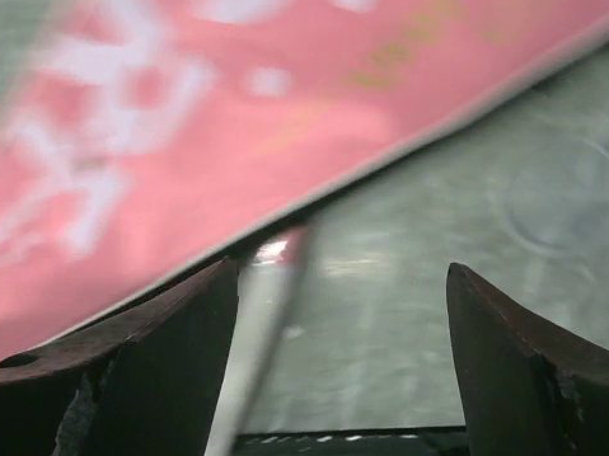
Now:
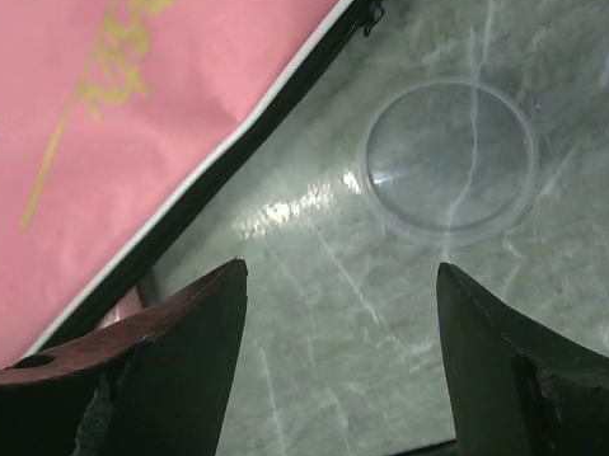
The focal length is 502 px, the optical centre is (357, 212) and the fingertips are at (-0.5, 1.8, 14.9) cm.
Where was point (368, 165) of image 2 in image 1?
[509, 185]
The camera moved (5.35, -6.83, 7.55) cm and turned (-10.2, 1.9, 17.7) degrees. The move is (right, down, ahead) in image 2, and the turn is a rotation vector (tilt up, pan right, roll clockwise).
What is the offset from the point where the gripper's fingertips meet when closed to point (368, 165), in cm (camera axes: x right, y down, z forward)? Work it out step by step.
Match in image 1: (509, 185)
Lens distortion: small
With the camera's turn undone = (509, 185) rotated by (10.2, -1.9, -17.7) degrees = (466, 51)
Disparity in y = 51 − 165 = -114 px
Pixels from centre = 51 − 212 = -161 px
Depth = (focal length × move down − pixels from centre × move ahead) ÷ disparity = (502 × (-6.83) − (-161) × 7.55) ÷ (-114) = (-3428.66 − (-1215.55)) ÷ (-114) = -2213.11 ÷ (-114) = 19.4 cm
Right of the camera = (x − centre x) × depth ÷ focal length = (368 − 357) × 19.4 ÷ 502 = 0.4 cm
Down from the camera = (y − centre y) × depth ÷ focal length = (165 − 212) × 19.4 ÷ 502 = -1.8 cm
Offset = (right, down, depth) − fingertips = (0.4, -1.8, 19.4) − (-0.5, 1.8, 14.9) = (0.9, -3.6, 4.5) cm
Between the fingers? no
